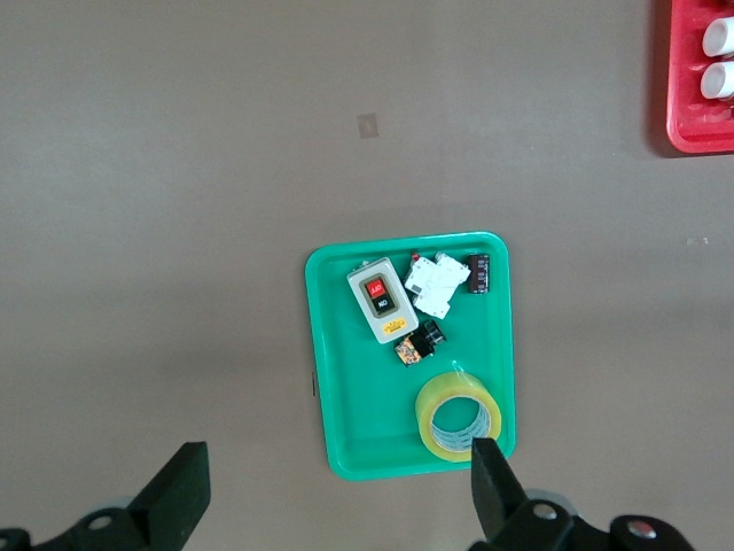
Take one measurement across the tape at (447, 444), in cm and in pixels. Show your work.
Physical span ≈ 10.8 cm
Edge pixels: (422, 440), (487, 391)
Apparent span = sqrt((487 - 422)^2 + (440 - 391)^2) = 81 px
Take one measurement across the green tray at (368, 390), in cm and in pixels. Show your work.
Physical span ≈ 27.0 cm
Edge pixels: (316, 365), (511, 346)
Apparent span = sqrt((511 - 316)^2 + (365 - 346)^2) = 196 px
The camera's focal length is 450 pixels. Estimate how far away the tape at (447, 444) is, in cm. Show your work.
Depth = focal length * physical span / apparent span = 450 * 10.8 / 81 = 60.0 cm
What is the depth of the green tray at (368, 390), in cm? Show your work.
Depth = focal length * physical span / apparent span = 450 * 27.0 / 196 = 62.0 cm
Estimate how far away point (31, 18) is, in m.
0.537
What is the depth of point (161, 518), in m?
0.117
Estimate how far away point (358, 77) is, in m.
0.559
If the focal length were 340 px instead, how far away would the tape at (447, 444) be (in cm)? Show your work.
Depth = focal length * physical span / apparent span = 340 * 10.8 / 81 = 45.3 cm
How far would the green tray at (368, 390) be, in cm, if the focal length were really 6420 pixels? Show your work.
Depth = focal length * physical span / apparent span = 6420 * 27.0 / 196 = 884.4 cm
